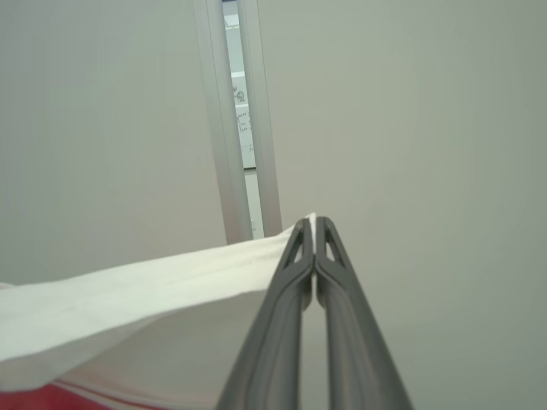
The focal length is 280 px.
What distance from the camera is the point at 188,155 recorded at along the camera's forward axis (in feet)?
1.46

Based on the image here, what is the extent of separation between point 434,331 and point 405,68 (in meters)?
0.40

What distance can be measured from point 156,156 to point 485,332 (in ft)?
1.90

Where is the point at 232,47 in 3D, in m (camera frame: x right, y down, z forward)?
(-0.060, -0.230, 0.414)

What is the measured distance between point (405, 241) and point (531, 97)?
0.27m

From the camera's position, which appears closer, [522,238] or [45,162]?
[522,238]

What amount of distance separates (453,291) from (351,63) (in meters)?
0.37

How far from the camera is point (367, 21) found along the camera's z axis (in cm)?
37.8

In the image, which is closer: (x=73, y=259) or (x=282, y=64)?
(x=282, y=64)

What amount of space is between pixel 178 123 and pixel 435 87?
1.249 ft

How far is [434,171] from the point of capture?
1.266 feet

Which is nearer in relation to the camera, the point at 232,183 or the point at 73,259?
the point at 232,183

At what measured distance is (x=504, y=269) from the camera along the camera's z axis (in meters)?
0.38

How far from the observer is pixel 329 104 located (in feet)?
1.32

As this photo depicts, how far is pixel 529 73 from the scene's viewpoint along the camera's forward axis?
1.140ft

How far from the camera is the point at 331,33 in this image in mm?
389

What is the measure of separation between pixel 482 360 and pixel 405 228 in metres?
0.25

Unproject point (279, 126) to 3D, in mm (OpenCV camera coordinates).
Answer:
(9, -116, 418)

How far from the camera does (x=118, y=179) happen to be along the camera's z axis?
0.47 m

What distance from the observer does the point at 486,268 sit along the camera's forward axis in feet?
1.27

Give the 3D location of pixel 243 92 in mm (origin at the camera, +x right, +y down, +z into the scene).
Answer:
(-44, -167, 421)
